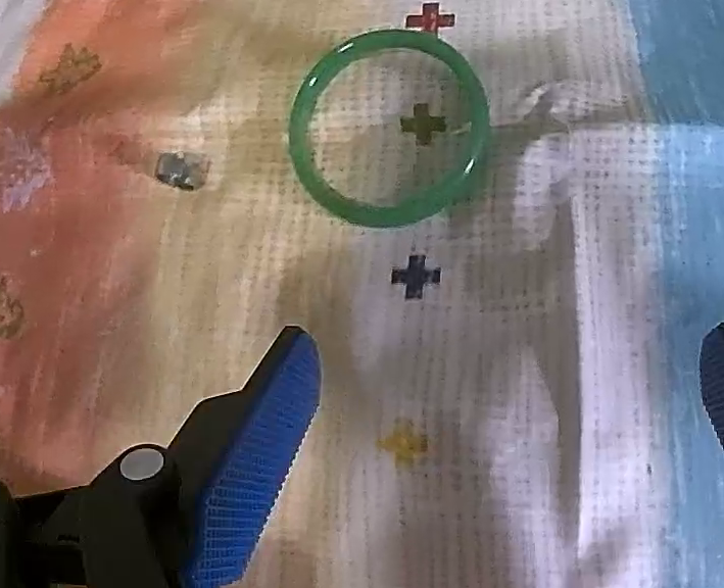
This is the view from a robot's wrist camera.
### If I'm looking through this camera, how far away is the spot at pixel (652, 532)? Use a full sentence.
The distance between the lens and the spot at pixel (652, 532) is 164 mm.

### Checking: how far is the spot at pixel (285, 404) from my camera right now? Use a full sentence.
In this image, the depth of the spot at pixel (285, 404) is roughly 109 mm.

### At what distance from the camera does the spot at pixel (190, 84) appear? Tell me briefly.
The depth of the spot at pixel (190, 84) is 251 mm.

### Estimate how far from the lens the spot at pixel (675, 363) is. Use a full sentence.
From the lens, the spot at pixel (675, 363) is about 177 mm away.

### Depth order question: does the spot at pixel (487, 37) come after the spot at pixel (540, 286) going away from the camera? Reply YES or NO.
YES

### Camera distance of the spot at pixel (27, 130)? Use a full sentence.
From the look of it, the spot at pixel (27, 130) is 260 mm from the camera.

